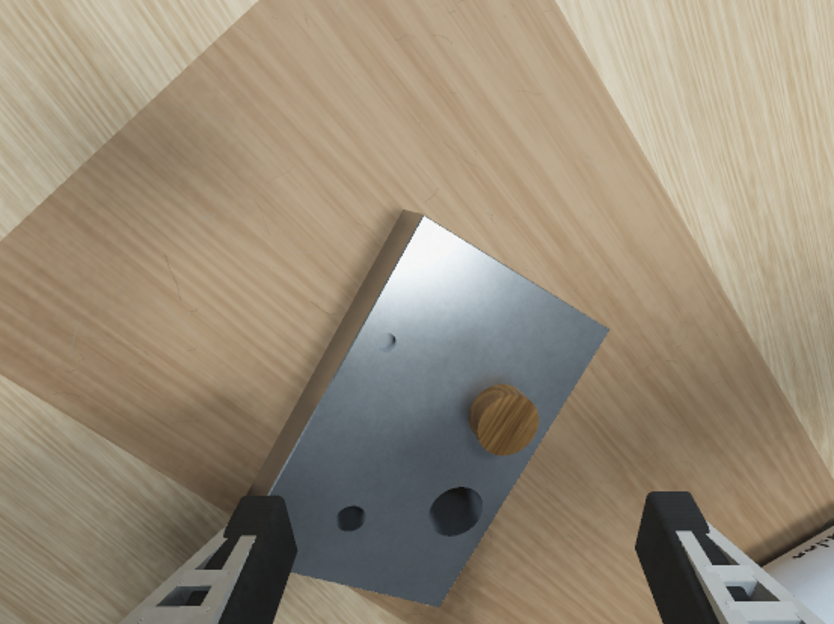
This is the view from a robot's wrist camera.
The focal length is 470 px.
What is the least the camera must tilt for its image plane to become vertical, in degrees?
Roughly 71°.
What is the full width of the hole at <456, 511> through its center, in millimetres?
Roughly 21 millimeters.
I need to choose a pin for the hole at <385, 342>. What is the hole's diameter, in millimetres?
Roughly 7 millimeters.
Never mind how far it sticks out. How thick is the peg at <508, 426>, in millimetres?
Roughly 23 millimeters.
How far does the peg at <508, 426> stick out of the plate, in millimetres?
Roughly 10 millimeters.
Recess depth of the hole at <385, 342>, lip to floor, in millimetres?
Roughly 5 millimeters.
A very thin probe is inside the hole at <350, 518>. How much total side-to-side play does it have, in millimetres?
Roughly 10 millimeters.
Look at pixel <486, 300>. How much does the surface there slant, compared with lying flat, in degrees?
Roughly 0°.
